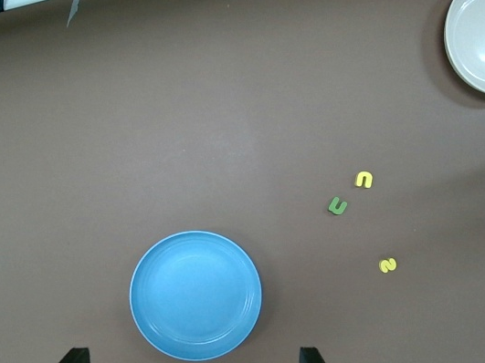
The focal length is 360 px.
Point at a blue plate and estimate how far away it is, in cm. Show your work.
Location: (195, 292)
Endpoints: (130, 295), (260, 295)
Span in pixels = 260 - 130 = 130 px
Real span ≈ 19.7 cm
Distance = focal length · real span / span in pixels = 360 · 19.7 / 130 = 54.6 cm
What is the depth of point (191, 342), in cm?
54.9
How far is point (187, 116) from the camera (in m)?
0.545
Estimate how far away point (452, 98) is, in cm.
55.1
